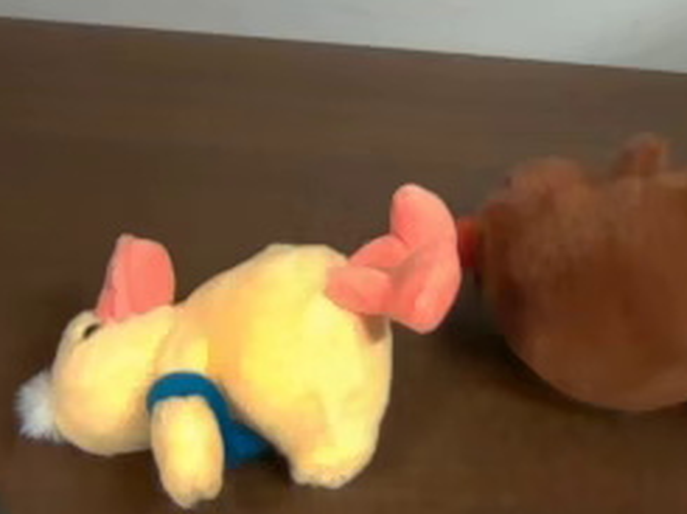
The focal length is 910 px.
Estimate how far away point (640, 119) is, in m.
0.58
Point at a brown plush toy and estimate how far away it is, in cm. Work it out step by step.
Pixel: (607, 257)
Opposite edges: (598, 172), (653, 407)
Span in the image = √((653 - 598)² + (407 - 172)²) = 241 px
Actual span ≈ 9.1 cm
Depth = focal length × actual span / span in the image = 910 × 9.1 / 241 = 34.4 cm
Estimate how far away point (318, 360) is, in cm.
28.6
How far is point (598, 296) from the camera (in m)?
0.33
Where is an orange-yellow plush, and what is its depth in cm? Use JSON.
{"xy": [245, 369], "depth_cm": 28.2}
